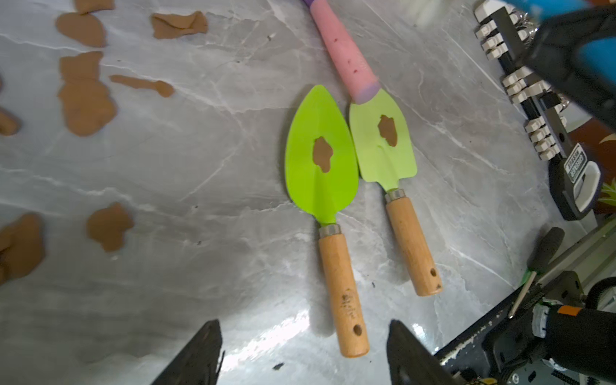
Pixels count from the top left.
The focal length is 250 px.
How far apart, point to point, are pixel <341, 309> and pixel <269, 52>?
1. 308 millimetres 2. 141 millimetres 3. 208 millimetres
3
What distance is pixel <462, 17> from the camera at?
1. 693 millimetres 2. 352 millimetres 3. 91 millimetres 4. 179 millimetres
2
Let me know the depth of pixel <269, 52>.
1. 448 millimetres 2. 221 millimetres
2
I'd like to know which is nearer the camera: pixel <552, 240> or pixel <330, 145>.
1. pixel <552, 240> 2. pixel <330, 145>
2
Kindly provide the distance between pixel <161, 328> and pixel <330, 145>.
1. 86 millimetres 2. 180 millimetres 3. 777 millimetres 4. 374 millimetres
2
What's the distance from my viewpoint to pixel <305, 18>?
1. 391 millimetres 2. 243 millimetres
2
